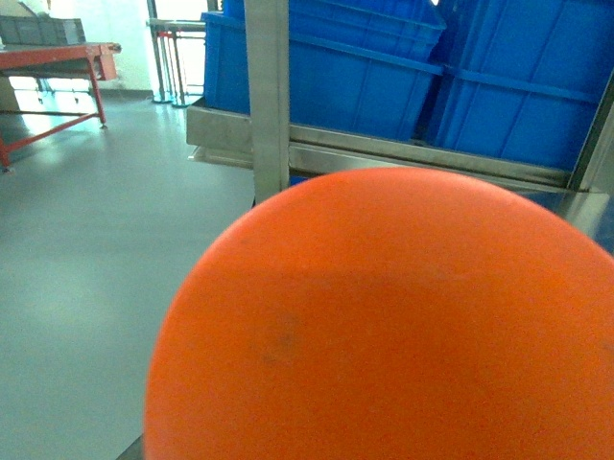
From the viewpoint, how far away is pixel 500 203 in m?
0.077

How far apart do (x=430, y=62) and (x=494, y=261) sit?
81.2cm

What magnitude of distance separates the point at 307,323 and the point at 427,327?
0.019 m

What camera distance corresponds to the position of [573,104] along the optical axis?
0.736 m

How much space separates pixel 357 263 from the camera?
6.8 centimetres

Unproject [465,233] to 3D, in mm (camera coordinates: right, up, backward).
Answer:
(28, 1, -71)

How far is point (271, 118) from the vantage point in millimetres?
657

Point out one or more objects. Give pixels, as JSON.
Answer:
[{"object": "red-framed bench", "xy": [58, 68]}]

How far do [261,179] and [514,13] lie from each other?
53.3 cm

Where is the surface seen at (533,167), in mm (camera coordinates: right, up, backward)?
(447, 142, -774)

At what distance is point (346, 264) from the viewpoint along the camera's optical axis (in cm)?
6.7

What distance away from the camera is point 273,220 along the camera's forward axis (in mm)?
76

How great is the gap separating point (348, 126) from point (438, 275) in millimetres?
792

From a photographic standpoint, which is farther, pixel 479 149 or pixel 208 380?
pixel 479 149

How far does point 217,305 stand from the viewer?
0.068 m

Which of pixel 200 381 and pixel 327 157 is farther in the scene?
pixel 327 157

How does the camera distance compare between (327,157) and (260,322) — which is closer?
(260,322)

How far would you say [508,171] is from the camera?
2.540 feet
